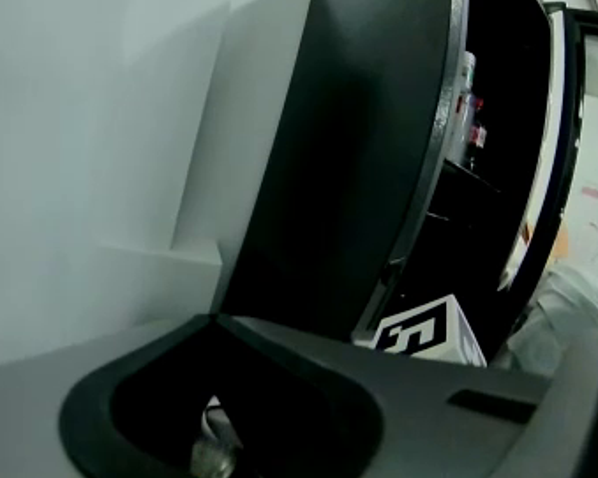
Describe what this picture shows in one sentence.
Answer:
A tilted close-up view shows pale surfaces beside a large dark panel, a dark open space with a few small items in it, and a white object with a bold black pattern near the bottom.
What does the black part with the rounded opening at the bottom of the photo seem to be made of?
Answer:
Black plastic or rubber
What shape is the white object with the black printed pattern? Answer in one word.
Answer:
Cube
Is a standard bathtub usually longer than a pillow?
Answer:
Yes, a standard bathtub is usually much longer than a pillow.
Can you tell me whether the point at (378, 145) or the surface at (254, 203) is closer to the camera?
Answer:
The point at (378, 145).
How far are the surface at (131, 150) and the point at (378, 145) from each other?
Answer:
About 0.368 metres.
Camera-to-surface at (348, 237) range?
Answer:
About 0.352 metres.
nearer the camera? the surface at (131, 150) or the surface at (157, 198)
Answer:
The surface at (131, 150).
